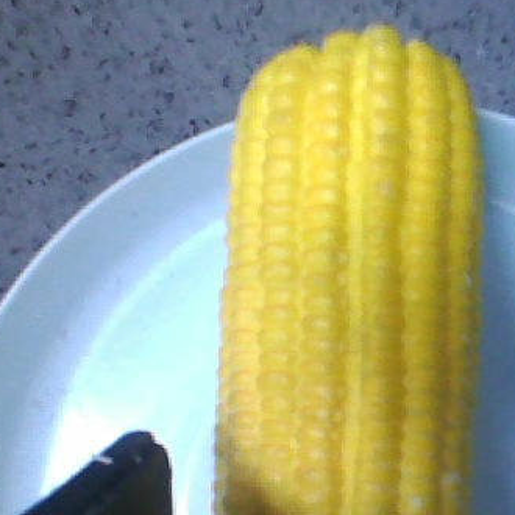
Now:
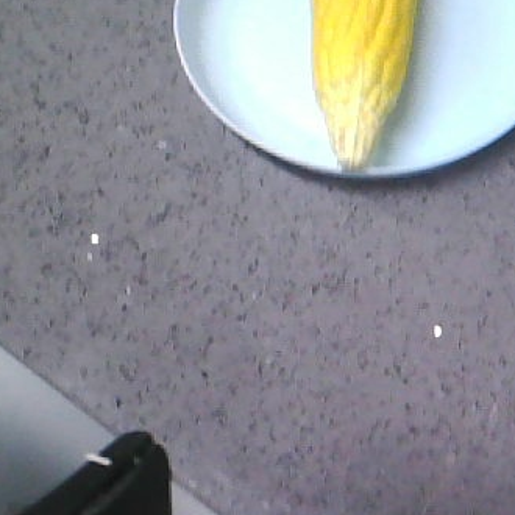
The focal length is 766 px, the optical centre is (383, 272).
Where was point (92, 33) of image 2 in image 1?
out of view
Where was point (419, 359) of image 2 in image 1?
out of view
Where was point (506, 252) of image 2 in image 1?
out of view
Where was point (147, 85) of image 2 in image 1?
out of view
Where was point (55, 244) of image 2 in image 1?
out of view
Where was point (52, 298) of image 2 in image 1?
out of view
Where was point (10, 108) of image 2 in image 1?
out of view
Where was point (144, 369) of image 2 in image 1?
out of view
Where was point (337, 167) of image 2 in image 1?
out of view
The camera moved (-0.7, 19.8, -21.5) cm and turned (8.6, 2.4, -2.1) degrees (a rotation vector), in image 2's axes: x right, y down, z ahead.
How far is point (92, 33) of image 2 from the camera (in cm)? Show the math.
Match in image 1: out of view, so can't triangulate
Estimated depth ≈ 37.7 cm
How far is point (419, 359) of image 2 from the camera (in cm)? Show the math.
Match in image 1: out of view, so can't triangulate
Estimated depth ≈ 31.5 cm
